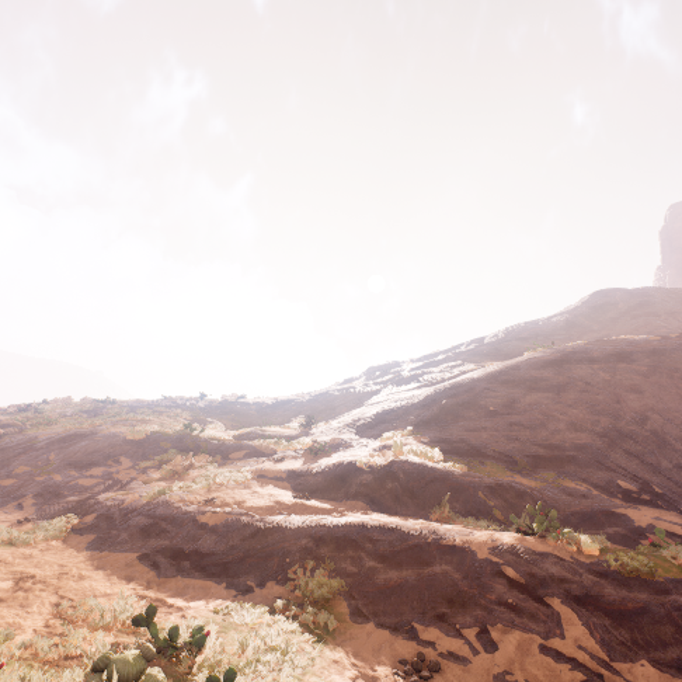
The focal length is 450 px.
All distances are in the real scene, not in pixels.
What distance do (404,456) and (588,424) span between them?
6.18 m

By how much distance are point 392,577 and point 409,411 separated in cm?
1073

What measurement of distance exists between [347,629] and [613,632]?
10.3 feet

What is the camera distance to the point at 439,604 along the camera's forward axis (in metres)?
5.81

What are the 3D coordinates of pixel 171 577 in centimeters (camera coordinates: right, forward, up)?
(-275, 728, -388)

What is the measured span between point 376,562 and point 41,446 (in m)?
16.1

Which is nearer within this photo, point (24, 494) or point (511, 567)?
point (511, 567)

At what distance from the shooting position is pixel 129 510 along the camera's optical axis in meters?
10.2

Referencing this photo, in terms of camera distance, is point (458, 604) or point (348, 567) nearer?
point (458, 604)

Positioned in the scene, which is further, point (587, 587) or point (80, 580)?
point (80, 580)

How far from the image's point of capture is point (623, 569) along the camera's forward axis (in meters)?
6.14

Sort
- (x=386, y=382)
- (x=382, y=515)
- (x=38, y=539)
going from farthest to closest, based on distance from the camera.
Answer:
(x=386, y=382)
(x=38, y=539)
(x=382, y=515)

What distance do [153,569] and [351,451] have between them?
7787 millimetres

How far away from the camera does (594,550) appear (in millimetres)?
6362

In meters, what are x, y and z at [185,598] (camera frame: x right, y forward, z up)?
(-2.24, 6.46, -3.75)

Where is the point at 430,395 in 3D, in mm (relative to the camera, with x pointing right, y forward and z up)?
(3476, 17353, -2166)

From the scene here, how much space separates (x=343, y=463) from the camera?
38.2ft

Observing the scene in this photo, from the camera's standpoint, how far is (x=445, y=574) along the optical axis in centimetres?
625

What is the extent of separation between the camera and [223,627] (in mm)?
5436

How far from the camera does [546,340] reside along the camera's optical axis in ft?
96.7

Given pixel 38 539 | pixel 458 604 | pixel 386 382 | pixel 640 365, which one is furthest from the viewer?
pixel 386 382

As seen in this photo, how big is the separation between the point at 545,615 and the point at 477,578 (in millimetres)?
920

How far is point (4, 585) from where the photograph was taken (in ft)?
21.1
